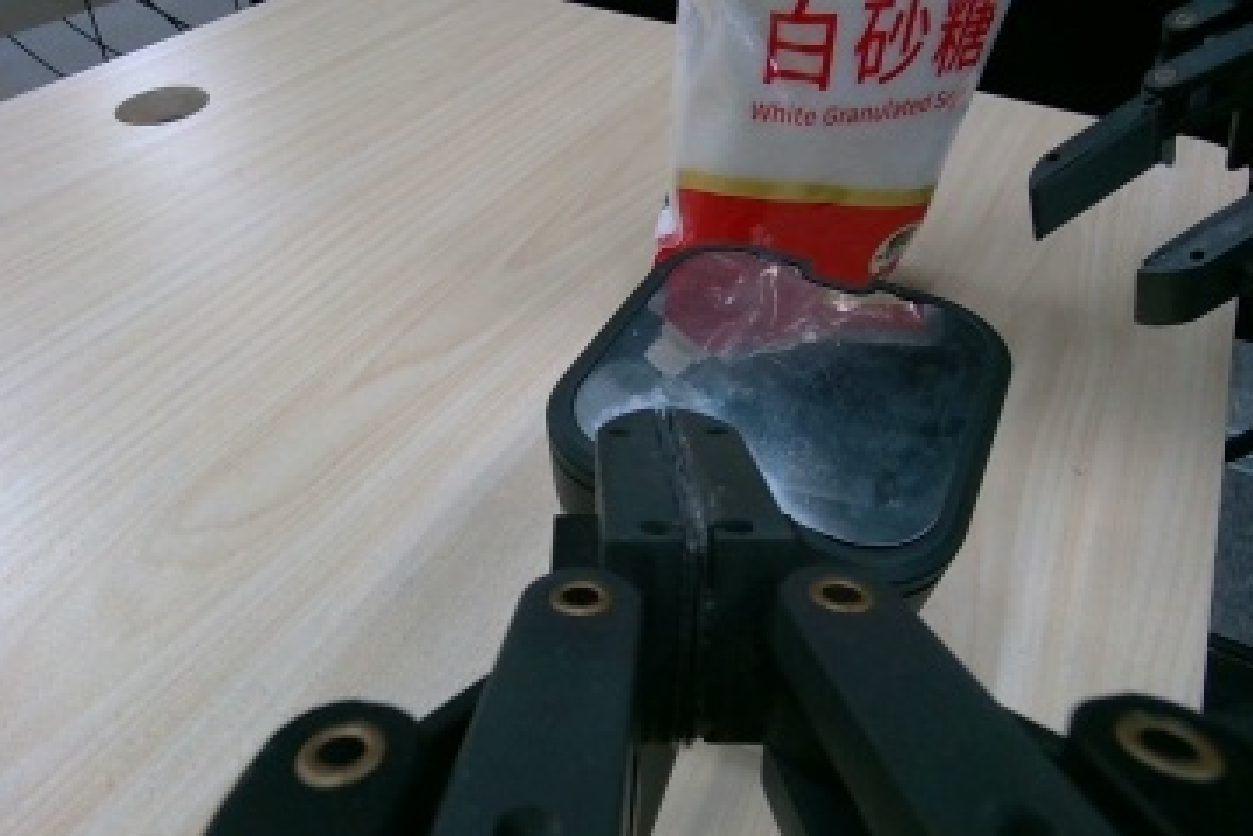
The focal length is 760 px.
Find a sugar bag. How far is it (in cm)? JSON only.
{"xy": [831, 120], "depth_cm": 21.0}
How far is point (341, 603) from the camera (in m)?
0.208
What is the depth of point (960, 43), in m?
0.208
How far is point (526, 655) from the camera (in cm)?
6.3
